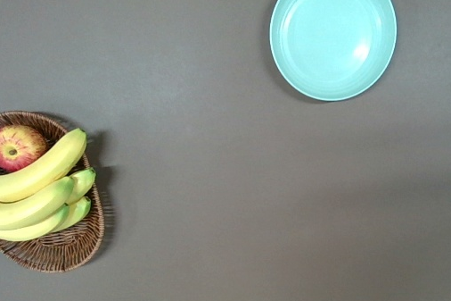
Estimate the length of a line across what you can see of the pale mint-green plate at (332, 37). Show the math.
Real span ~ 19.9 cm
Opposite edges: (269, 40), (396, 40)
Span in pixels = 396 - 269 = 127 px
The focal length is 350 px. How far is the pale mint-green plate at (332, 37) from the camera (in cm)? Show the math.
Distance = focal length * real span / span in pixels = 350 * 19.9 / 127 = 54.8 cm
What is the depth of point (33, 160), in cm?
52.8
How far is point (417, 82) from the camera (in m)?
0.578
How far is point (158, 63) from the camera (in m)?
0.558
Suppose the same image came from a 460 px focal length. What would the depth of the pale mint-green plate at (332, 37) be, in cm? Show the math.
Distance = focal length * real span / span in pixels = 460 * 19.9 / 127 = 72.1 cm
